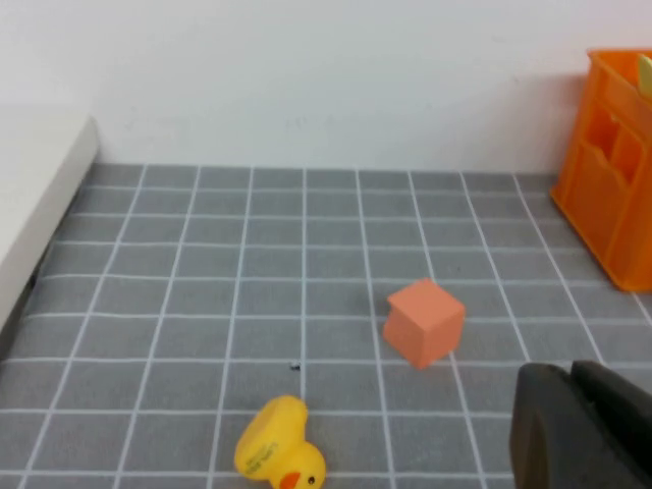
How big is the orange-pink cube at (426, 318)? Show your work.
Physical size: about 5.1 cm
Edge pixels: (397, 350), (450, 293)
Size in the image = sqrt((450 - 397)^2 + (350 - 293)^2) = 78 px
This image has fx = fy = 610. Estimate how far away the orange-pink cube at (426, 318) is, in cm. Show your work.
Distance from the camera = focal length * physical size / size in the image = 610 * 5.1 / 78 = 39.9 cm
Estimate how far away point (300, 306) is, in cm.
44.7
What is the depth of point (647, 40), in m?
0.50
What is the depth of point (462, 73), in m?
0.52
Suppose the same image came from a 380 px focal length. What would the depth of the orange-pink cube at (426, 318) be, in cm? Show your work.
Distance from the camera = focal length * physical size / size in the image = 380 * 5.1 / 78 = 24.8 cm
